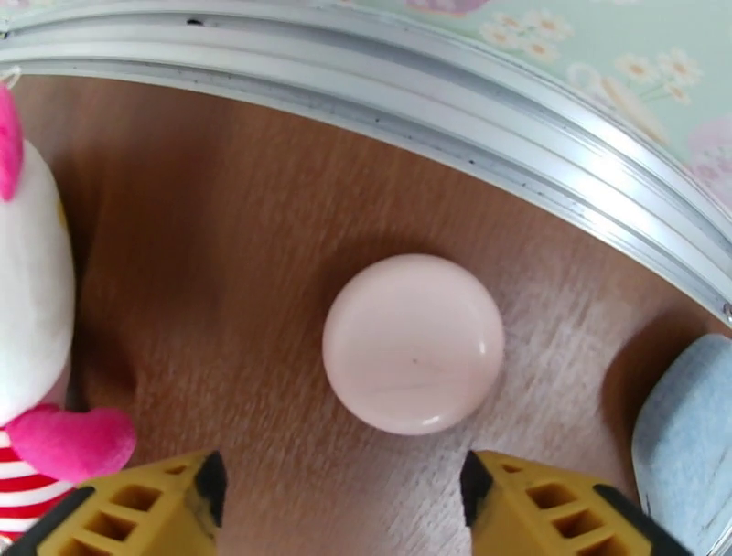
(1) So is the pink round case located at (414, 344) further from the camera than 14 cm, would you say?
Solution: Nope.
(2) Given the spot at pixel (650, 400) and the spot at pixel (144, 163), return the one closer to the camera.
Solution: The spot at pixel (650, 400).
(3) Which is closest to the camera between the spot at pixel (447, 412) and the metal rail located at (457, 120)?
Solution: The spot at pixel (447, 412).
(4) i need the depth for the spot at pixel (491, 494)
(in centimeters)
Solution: 7.1 cm.
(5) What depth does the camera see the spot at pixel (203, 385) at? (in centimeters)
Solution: 12.7 cm.
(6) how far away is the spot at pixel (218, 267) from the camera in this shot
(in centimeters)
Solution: 12.0 cm.
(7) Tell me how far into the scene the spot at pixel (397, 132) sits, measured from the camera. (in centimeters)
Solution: 12.2 cm.
